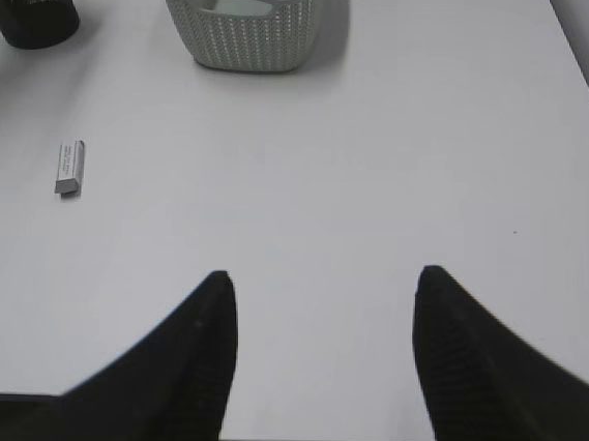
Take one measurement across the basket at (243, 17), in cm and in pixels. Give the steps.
Real size ~ 13.4 cm
Opposite edges: (174, 22), (317, 22)
Size in pixels = 317 - 174 = 143 px
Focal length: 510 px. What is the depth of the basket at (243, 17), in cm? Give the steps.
Depth = focal length * real size / size in pixels = 510 * 13.4 / 143 = 47.8 cm
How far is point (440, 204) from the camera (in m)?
0.42
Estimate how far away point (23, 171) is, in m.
0.43
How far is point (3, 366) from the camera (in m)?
0.33
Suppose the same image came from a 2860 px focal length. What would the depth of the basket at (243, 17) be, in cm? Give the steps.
Depth = focal length * real size / size in pixels = 2860 * 13.4 / 143 = 268.0 cm
